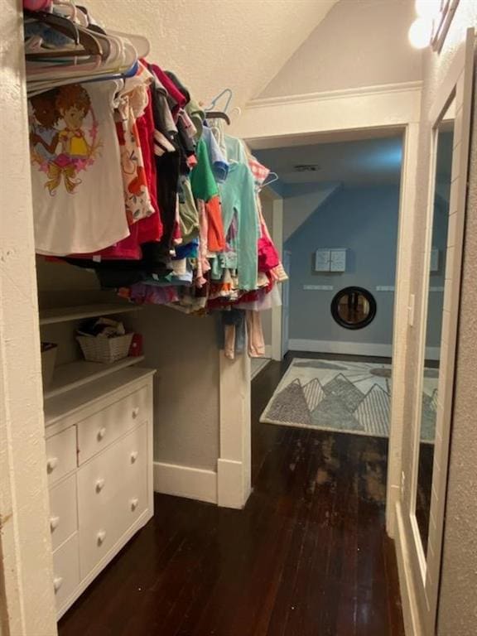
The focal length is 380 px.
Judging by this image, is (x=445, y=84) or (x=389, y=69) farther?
(x=389, y=69)

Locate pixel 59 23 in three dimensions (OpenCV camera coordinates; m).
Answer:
(-0.30, -0.50, 0.64)

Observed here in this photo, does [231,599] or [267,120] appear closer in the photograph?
[231,599]

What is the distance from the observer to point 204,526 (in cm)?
204

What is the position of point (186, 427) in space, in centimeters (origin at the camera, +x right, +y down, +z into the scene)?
(-31, 66, 227)

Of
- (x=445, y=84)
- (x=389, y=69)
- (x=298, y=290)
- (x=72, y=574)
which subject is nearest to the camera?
(x=445, y=84)

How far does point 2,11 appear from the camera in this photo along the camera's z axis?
563mm

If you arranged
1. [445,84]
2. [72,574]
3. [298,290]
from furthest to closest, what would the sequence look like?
1. [298,290]
2. [72,574]
3. [445,84]

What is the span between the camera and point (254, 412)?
11.8 feet

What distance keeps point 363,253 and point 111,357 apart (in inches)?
190

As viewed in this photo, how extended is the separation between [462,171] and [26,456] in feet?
3.68

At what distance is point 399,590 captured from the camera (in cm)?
164

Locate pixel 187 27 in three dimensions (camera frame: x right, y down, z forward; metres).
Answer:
(-0.19, -1.07, 1.39)

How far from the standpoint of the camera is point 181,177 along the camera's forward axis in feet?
3.58

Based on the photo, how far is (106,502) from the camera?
1.70 meters

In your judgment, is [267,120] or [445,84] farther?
[267,120]

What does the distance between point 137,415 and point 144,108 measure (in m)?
1.42

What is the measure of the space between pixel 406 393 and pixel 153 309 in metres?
1.45

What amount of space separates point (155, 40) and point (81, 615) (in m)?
2.22

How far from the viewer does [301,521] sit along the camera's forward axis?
211cm

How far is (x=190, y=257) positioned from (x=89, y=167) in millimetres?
394

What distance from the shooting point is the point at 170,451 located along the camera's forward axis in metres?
2.31

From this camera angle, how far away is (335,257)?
5.89 meters
